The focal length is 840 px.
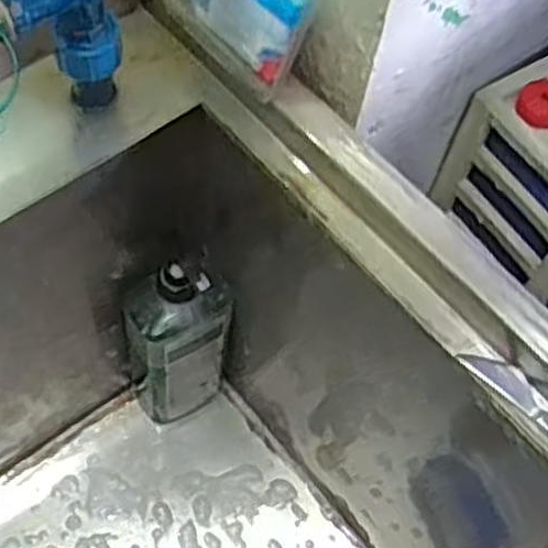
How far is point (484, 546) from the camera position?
853 millimetres

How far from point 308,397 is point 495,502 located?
8.68 inches

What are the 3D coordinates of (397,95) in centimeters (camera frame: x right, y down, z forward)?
(8.4, -12.2, 60.6)

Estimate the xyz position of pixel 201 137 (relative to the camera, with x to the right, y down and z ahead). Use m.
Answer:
(-0.056, -0.103, 0.644)

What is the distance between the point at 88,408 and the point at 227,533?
0.19 m

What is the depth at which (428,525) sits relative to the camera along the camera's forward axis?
856 millimetres

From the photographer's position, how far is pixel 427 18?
21.94 inches

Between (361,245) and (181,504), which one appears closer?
(361,245)

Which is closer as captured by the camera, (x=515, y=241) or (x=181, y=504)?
(x=515, y=241)

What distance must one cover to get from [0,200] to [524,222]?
43.0cm

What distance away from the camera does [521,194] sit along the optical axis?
28.33 inches

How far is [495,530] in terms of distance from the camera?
2.831 feet

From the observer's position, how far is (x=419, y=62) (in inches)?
23.48

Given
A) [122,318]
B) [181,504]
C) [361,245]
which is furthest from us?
[181,504]

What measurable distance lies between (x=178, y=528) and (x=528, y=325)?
0.46 metres

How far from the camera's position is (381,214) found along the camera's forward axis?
0.54 metres

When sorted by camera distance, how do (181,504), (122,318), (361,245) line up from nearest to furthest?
(361,245), (122,318), (181,504)

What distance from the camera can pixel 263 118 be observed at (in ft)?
1.90

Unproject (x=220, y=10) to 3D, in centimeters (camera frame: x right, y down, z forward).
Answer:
(-3.6, -17.0, 56.2)

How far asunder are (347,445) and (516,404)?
414mm

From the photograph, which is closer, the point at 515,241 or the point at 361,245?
the point at 361,245

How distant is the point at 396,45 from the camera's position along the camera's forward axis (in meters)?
0.56

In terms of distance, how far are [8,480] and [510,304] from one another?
0.55 meters
